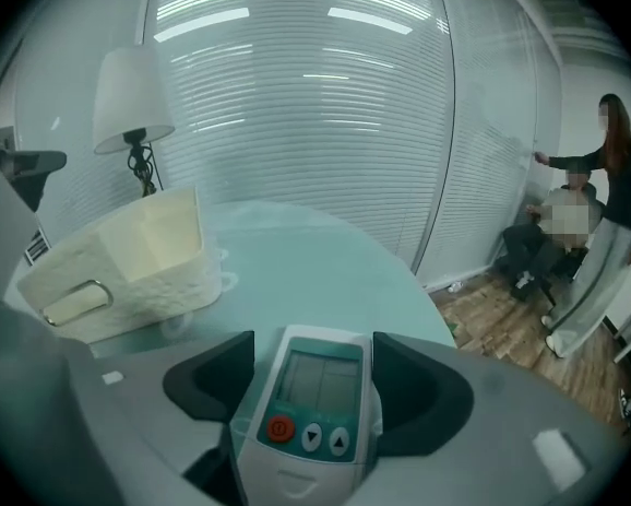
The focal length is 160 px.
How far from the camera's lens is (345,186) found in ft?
1.75

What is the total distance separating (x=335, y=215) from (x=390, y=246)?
32.6 cm

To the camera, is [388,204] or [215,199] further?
[388,204]

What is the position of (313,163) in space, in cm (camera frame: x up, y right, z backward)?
(27.7, -0.5, -47.3)

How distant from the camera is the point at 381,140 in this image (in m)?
0.46

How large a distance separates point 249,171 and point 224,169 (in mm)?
78

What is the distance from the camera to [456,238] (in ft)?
2.62

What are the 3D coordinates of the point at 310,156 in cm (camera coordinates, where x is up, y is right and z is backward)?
(29.2, -1.4, -46.0)

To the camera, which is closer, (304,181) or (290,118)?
(290,118)

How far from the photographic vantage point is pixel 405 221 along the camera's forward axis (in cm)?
66.6

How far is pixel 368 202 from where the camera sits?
585 millimetres

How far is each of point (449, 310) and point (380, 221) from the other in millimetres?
987

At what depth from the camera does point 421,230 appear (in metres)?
0.72

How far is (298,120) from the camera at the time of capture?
39.5 cm

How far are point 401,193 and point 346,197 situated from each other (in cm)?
23.2

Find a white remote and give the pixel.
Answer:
[312, 414]

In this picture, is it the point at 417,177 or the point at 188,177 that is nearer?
the point at 188,177

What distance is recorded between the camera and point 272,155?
0.44 meters
